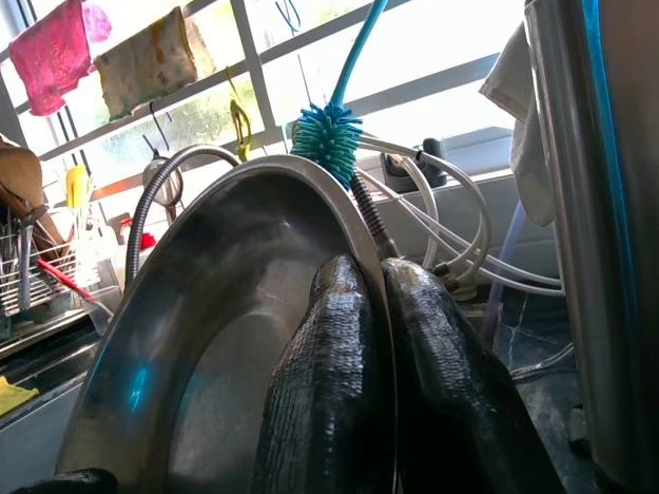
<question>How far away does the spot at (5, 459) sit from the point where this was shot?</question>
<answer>49 centimetres</answer>
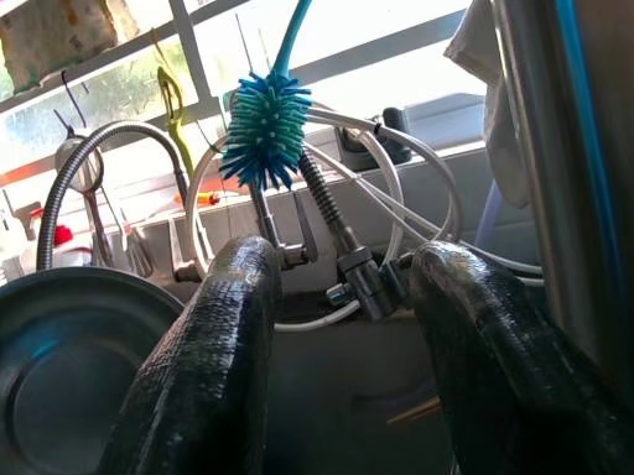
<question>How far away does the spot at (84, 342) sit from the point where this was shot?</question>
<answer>34 centimetres</answer>
